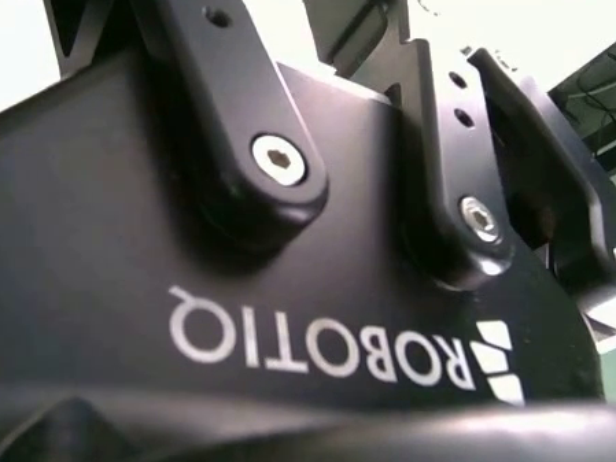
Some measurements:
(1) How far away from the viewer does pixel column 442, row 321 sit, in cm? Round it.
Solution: 9 cm
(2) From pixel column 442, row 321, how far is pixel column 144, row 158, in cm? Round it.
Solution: 5 cm
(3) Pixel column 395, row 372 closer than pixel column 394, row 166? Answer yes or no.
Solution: yes
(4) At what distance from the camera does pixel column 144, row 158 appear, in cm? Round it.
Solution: 7 cm
